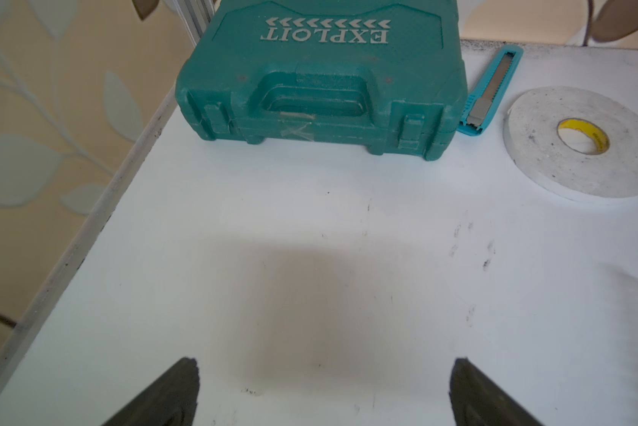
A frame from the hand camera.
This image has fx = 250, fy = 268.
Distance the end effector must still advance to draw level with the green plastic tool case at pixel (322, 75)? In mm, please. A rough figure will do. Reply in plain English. 187 millimeters from the fingertips.
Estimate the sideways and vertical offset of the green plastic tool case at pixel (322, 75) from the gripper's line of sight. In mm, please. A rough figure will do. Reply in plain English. Correction is 2 millimeters to the left and 97 millimeters up.
